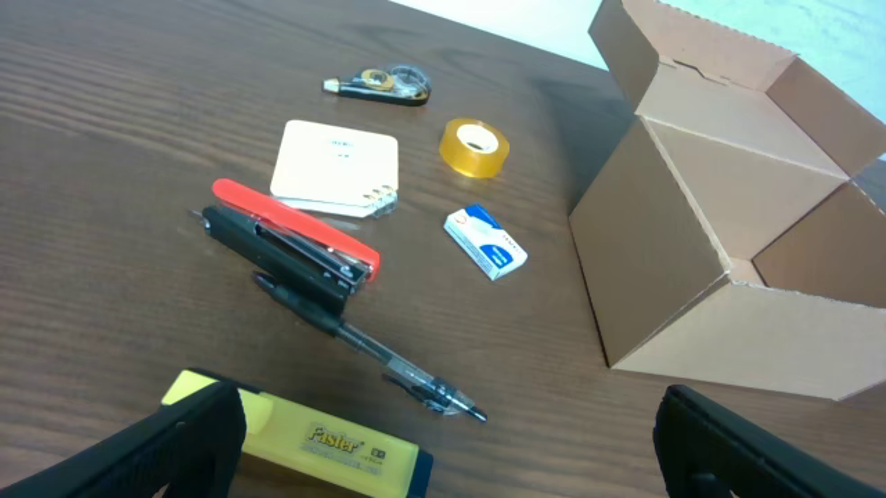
Cropping steadily from the right border, which object starts losing pixels first: the stapler at 319,260 or the tape roll at 475,147?
[a] the tape roll [b] the stapler
[a] the tape roll
Considering only the stapler at 319,260 and the tape roll at 475,147, is the tape roll at 475,147 in the background or the foreground?
[a] the background [b] the foreground
[a] the background
Which way does the stapler at 319,260 slide in the picture if it's pulled away from the tape roll at 475,147, right or left?
[a] right [b] left
[b] left
Sorting objects by depth in ascending order, with depth measured from the camera, which comes last, the pen at 438,394 or the tape roll at 475,147?
[a] the pen [b] the tape roll
[b] the tape roll
